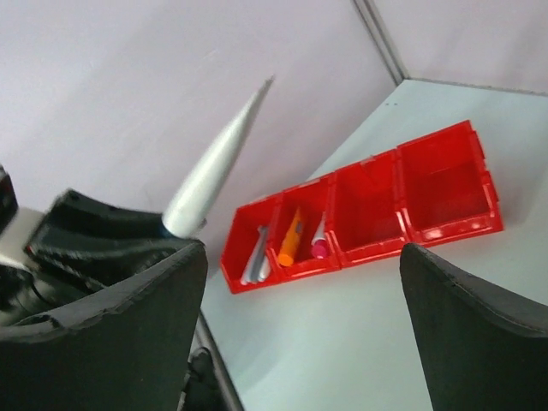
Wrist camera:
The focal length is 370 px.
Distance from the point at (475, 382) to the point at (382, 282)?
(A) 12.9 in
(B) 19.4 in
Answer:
B
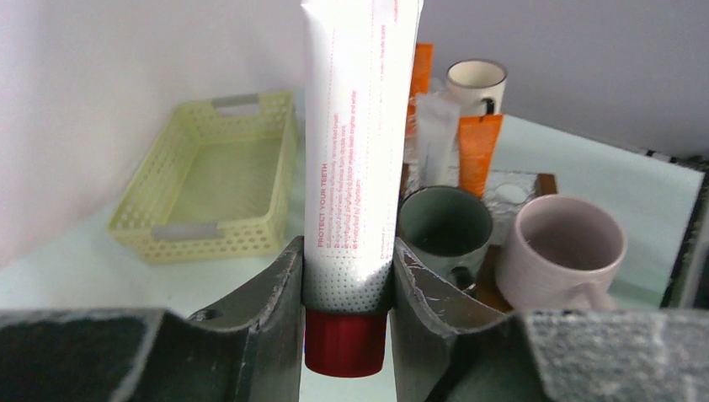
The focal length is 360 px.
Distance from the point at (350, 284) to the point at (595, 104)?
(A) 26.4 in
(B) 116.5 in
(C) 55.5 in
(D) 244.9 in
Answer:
A
